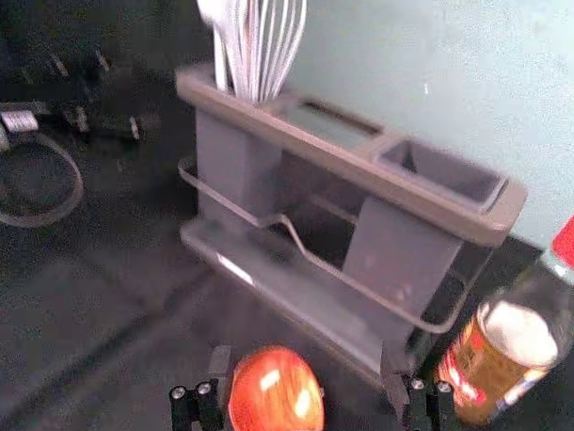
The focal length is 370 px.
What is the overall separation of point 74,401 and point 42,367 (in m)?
0.037

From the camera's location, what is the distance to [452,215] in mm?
182

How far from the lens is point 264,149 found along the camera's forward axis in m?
0.275

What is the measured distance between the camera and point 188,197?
41.2 centimetres

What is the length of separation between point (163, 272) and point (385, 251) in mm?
197

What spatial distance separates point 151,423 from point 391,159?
226 mm

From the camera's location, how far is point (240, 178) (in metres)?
0.283

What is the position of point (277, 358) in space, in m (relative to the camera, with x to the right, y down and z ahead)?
(-0.007, 0.096, 0.248)

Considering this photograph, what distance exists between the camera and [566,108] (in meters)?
0.602

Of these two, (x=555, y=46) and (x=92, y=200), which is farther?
(x=555, y=46)

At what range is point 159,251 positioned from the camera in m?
0.342

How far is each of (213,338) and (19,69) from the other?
11.24 inches

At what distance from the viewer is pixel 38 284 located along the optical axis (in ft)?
0.981

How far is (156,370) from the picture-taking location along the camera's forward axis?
0.259m

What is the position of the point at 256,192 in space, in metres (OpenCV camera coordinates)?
(-0.025, -0.018, 0.299)

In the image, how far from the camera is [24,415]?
0.746ft

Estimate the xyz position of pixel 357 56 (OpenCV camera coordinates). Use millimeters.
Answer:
(143, -325, 761)

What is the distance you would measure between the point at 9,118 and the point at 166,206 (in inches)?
6.08

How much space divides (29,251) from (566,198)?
31.51 inches

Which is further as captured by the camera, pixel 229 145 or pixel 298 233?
pixel 298 233

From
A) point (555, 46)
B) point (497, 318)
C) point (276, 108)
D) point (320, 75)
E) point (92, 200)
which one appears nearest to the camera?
point (497, 318)

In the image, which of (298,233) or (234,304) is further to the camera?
(298,233)

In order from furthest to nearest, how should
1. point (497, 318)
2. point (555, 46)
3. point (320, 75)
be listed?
point (320, 75) > point (555, 46) > point (497, 318)
